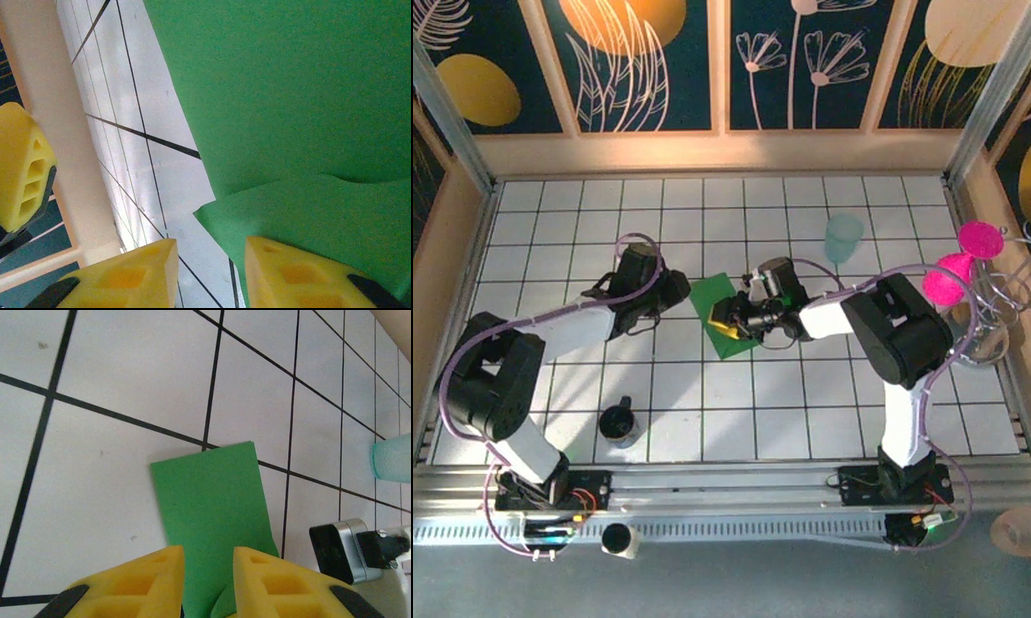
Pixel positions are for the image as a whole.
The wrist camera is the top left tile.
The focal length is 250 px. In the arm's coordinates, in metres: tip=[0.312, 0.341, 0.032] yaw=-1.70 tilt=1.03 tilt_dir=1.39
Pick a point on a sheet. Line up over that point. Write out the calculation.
Sheet: pixel (289, 83)
Going straight down, the gripper lands at: (243, 235)
Offset right in the image ≈ 0.012 m
Offset up in the image ≈ 0.059 m
Image right, in the arm's axes = (cos(yaw), sin(yaw)) = (cos(-1.70), sin(-1.70)) = (-0.129, -0.992)
Image up, in the arm's axes = (-sin(yaw), cos(yaw)) = (0.992, -0.129)
Move = offset right · image right + offset up · image up = 0.012 · (-0.129, -0.992) + 0.059 · (0.992, -0.129) = (0.057, -0.020) m
Target = tip + move = (0.312, 0.341) + (0.057, -0.020) = (0.369, 0.321) m
Distance to move = √(0.057² + (-0.020)²) = 0.060 m
Lined up before moving (within 0.02 m)? 0.060 ≥ 0.02, so no
